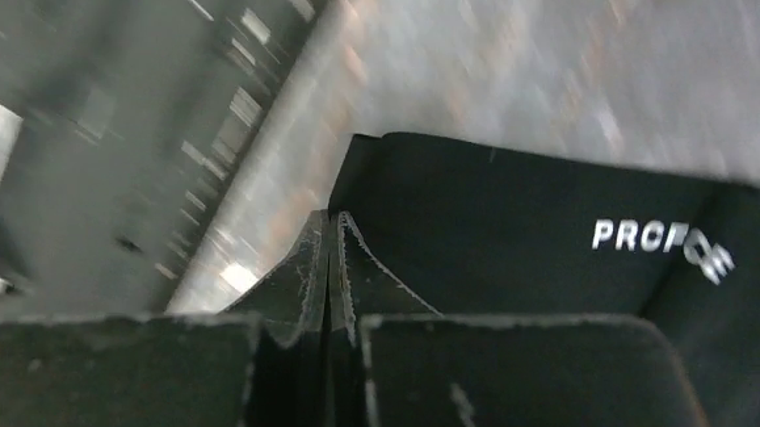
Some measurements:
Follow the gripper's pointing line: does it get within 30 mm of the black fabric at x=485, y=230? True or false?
false
